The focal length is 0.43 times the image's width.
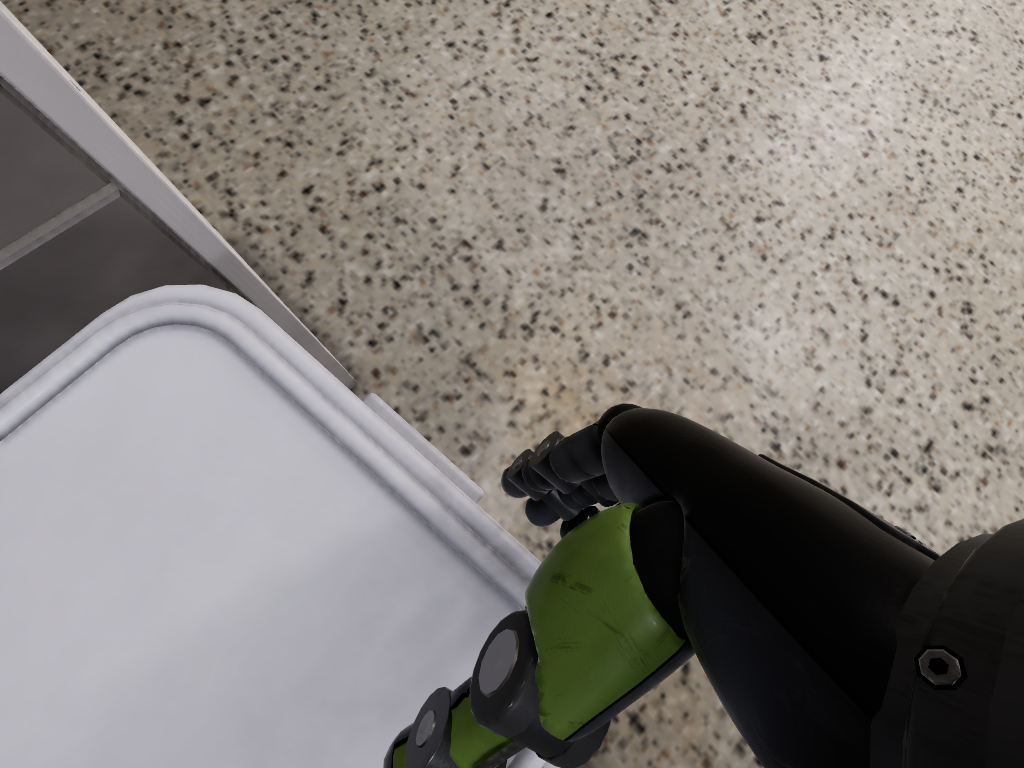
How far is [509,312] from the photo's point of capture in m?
0.889

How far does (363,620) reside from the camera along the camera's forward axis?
0.217 metres

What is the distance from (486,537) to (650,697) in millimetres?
724

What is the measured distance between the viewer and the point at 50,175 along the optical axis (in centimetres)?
24.7

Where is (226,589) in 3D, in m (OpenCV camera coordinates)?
(-0.133, 0.096, 0.214)

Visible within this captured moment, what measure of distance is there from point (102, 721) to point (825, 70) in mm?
1605

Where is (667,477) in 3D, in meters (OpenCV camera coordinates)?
(0.032, 0.019, 0.093)

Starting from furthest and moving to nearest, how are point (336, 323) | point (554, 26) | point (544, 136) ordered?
point (554, 26), point (544, 136), point (336, 323)

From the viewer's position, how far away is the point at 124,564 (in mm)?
212

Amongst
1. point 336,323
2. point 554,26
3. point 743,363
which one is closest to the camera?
point 336,323

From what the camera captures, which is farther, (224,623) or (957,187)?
(957,187)

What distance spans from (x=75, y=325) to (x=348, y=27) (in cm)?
101.3

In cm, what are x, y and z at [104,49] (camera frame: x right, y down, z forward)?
(-83.4, -68.5, 93.7)

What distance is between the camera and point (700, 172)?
1.011 m

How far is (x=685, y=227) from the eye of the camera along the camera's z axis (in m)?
0.974

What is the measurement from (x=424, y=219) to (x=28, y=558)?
0.820m

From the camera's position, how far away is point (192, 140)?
0.908 meters

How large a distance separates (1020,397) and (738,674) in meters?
1.369

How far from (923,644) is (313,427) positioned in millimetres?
237

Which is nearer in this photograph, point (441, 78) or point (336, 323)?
point (336, 323)

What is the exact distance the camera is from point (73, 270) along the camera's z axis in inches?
11.61

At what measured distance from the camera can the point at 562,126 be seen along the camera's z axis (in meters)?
1.004

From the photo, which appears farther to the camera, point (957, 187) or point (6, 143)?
point (957, 187)
